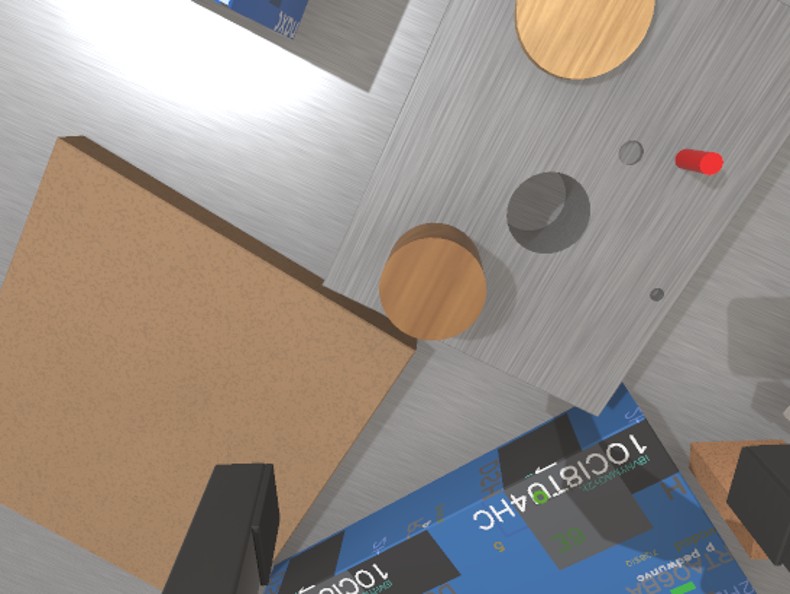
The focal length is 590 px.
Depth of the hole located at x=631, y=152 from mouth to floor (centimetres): 0.4
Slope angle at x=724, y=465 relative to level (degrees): 90
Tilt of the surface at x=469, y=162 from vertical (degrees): 90
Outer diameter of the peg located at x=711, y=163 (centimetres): 0.7
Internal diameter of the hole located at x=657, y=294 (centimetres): 0.5
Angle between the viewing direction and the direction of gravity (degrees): 18
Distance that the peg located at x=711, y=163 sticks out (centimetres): 2.3
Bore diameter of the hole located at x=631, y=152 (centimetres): 0.9
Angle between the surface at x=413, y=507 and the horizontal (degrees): 90
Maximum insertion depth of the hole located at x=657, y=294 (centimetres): 0.7
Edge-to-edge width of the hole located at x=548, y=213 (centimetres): 3.2
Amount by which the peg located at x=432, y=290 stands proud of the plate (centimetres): 3.0
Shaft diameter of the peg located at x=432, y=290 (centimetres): 3.8
